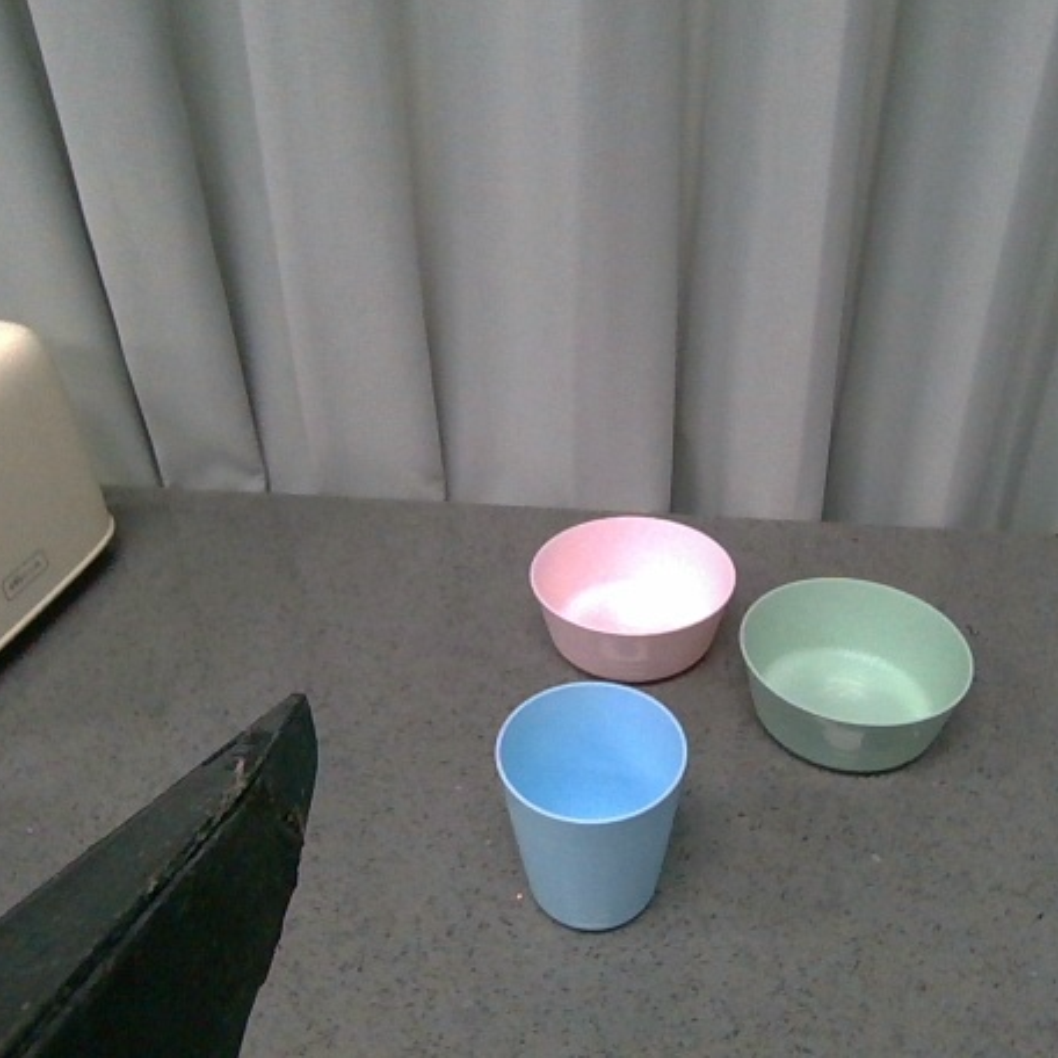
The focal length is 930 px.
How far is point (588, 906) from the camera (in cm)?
37.4
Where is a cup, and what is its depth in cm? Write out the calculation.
Pixel: (590, 755)
Endpoints: (590, 683), (590, 929)
Size in the image = 929 - 683 = 246 px
True size ≈ 10.1 cm
Distance from the camera = focal length · true size / size in the image = 930 · 10.1 / 246 = 38.2 cm
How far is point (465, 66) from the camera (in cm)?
54.8
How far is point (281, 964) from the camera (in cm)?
37.6
